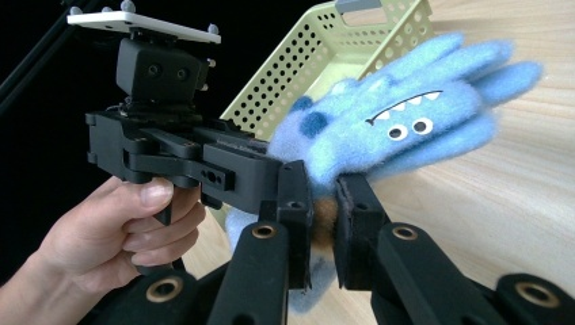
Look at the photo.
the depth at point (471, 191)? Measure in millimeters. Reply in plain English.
The range from the camera to point (471, 191) is 227 millimeters.

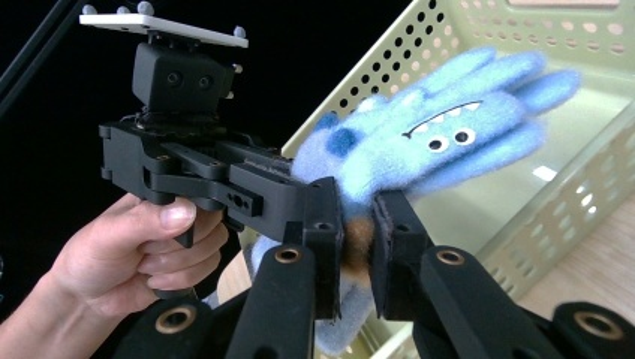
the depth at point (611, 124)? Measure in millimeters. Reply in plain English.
The range from the camera to point (611, 124) is 134 millimeters.

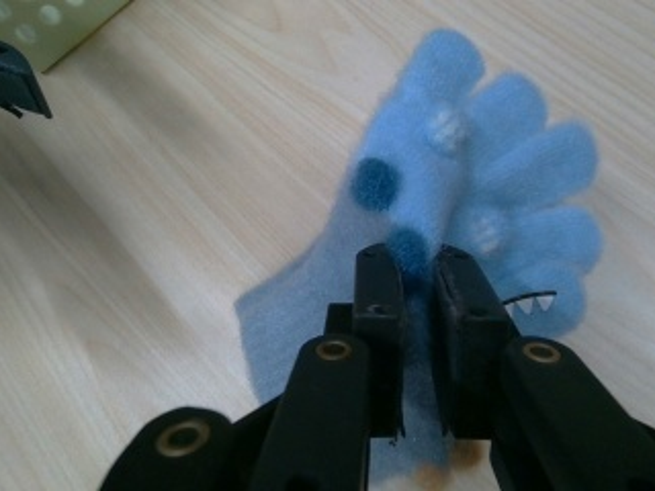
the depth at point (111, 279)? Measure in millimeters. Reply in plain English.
The range from the camera to point (111, 279) is 213 millimeters.

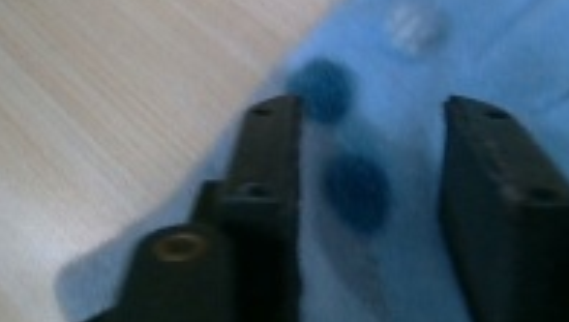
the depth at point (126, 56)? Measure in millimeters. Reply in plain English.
The range from the camera to point (126, 56) is 159 millimeters.

